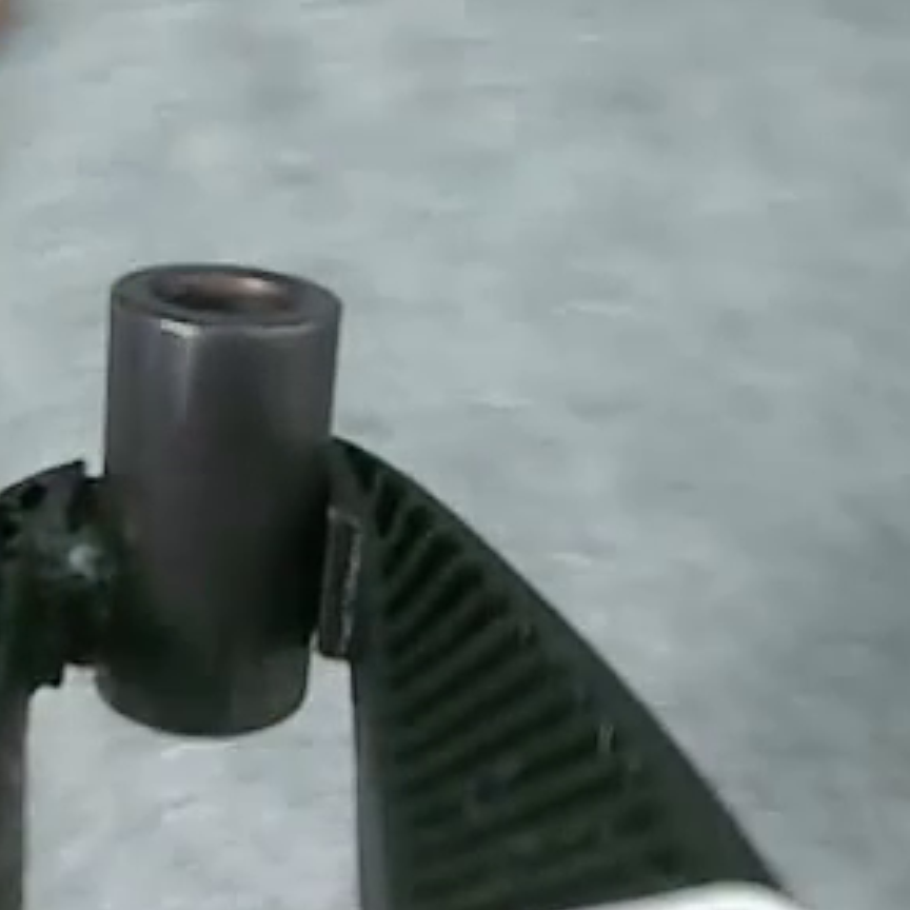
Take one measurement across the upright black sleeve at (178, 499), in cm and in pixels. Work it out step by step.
Physical span ≈ 1.9 cm
Edge pixels: (98, 495), (325, 507)
Span in the image = √((325 − 98)² + (507 − 495)²) = 227 px
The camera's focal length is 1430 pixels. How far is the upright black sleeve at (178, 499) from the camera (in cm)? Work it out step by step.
Distance = focal length × physical span ÷ span in the image = 1430 × 1.9 ÷ 227 = 12.0 cm
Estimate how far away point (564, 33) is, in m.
0.253
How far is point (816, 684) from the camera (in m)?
0.265
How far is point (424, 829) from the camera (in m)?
0.089
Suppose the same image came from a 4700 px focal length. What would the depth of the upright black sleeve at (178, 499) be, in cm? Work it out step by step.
Distance = focal length × physical span ÷ span in the image = 4700 × 1.9 ÷ 227 = 39.3 cm
